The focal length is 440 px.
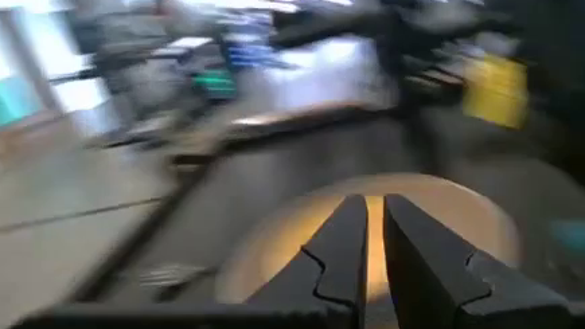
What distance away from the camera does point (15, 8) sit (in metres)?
4.685

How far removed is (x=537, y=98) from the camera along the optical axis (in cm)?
25.3

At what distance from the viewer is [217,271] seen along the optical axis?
479mm

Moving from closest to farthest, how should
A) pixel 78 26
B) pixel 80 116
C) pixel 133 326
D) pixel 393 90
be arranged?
pixel 133 326, pixel 393 90, pixel 78 26, pixel 80 116

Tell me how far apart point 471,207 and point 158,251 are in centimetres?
39.0

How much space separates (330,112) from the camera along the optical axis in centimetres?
85.8

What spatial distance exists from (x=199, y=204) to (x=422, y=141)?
0.339 metres

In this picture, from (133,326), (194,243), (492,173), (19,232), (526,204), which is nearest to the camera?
(133,326)

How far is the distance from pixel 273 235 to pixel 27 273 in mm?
2917

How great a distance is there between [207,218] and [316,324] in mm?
592

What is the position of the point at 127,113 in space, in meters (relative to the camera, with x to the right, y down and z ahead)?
(-1.711, -0.541, 4.714)

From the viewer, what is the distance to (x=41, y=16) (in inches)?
185.13

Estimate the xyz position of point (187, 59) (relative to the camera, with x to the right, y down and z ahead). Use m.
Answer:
(-1.048, -1.067, 4.484)

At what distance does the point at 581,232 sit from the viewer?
343mm

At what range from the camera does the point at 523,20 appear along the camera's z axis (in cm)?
24.9

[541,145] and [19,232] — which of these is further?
[19,232]

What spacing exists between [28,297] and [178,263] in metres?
2.438

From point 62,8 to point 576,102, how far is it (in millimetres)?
5333

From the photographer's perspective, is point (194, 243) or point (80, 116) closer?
point (194, 243)

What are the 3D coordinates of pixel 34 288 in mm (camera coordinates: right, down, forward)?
(-1415, 679, 2586)

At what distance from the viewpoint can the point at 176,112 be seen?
4.656m

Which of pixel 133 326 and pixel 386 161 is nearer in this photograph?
pixel 133 326

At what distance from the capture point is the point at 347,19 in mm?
1169
